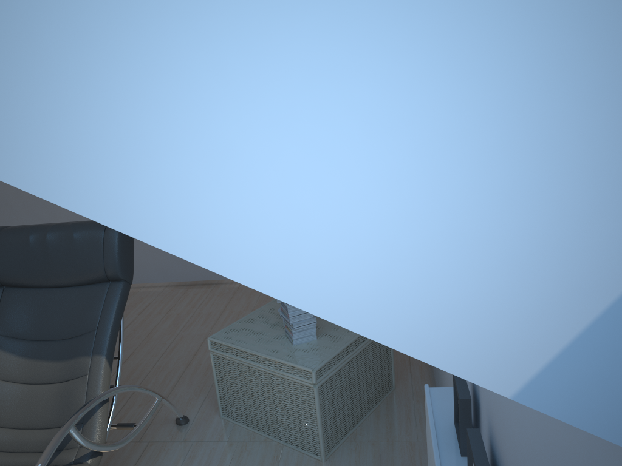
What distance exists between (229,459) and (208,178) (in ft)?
8.69

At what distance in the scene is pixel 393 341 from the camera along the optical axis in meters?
0.41

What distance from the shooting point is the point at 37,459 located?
228cm

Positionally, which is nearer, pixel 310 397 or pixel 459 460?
pixel 459 460

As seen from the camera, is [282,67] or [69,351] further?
[69,351]

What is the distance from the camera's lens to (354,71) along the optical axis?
358mm

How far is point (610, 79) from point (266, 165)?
23 cm

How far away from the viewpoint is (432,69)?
0.35m

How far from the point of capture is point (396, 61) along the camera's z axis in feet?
1.16

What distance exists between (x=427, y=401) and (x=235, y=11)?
5.14 feet

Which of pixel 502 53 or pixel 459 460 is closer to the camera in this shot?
pixel 502 53

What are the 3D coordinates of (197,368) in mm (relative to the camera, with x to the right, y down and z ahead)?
(-773, 918, 3658)

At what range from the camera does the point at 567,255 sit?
14.8 inches

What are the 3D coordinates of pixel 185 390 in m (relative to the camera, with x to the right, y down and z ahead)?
(-0.79, 0.99, 3.40)

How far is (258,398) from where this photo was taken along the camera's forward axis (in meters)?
2.82

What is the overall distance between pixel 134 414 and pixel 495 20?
332 cm

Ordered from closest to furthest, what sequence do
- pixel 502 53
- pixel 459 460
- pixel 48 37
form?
pixel 502 53, pixel 48 37, pixel 459 460

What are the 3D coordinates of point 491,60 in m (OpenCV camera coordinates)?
(0.12, -0.11, 0.35)

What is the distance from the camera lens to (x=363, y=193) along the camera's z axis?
1.25 ft

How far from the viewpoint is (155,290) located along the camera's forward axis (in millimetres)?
5166

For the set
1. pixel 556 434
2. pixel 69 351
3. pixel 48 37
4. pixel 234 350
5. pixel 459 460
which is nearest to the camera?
pixel 48 37

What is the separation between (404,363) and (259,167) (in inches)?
128

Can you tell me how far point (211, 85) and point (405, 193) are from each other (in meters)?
0.15
